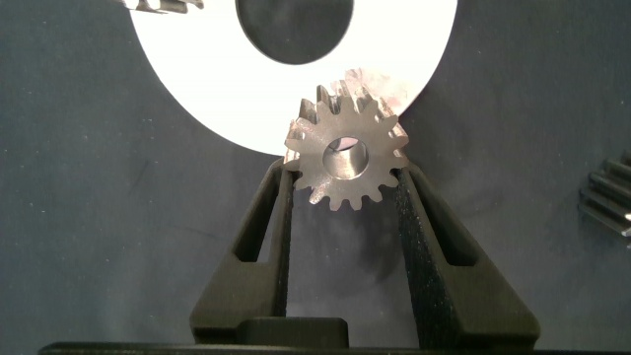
| depth at pixel 403,35 | 14.5 centimeters |
| straight-line distance pixel 506,16 to pixel 227,315 | 17.1 centimeters |
| pixel 32,100 vs pixel 227,315 closest | pixel 227,315 |
